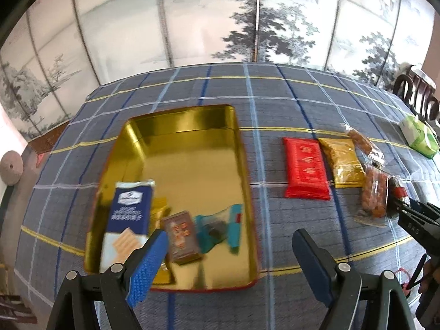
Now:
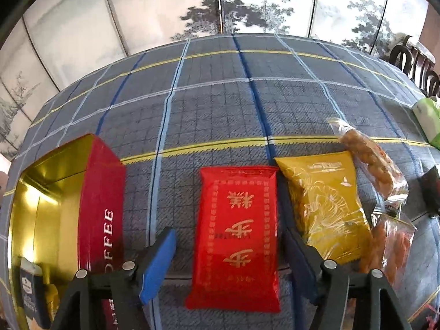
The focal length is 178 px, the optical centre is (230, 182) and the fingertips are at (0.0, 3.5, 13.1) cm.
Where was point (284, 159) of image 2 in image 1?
[321, 138]
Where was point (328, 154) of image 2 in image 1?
[341, 139]
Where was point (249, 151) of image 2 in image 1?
[303, 134]
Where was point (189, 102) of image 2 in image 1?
[265, 106]
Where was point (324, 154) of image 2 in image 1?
[339, 138]
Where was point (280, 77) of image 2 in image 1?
[313, 100]
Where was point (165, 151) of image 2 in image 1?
[260, 128]
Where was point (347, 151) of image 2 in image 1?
[350, 139]
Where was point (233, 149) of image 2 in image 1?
[296, 132]
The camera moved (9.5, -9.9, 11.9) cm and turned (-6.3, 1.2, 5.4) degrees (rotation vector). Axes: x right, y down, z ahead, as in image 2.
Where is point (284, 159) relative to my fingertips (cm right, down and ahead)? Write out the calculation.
Same point in image 1: (321, 138)
Lens distortion: too large to triangulate
Depth: about 13.8 cm
Right of the camera: about 4.3 cm
Down from the camera: about -1.9 cm
From the fingertips = (right, down, depth) - fingertips = (4.3, -1.9, 13.8) - (0.0, 3.5, 13.1) = (4.3, -5.4, 0.7) cm
Would the fingertips close on that exact spot? no
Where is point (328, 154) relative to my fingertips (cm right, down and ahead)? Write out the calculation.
Same point in image 1: (341, 139)
Lens distortion: too large to triangulate
Depth: about 13.6 cm
Right of the camera: about 8.5 cm
Down from the camera: about -2.4 cm
From the fingertips = (right, down, depth) - fingertips = (8.5, -2.4, 13.6) - (0.0, 3.5, 13.1) = (8.5, -5.9, 0.5) cm
Would the fingertips close on that exact spot? no
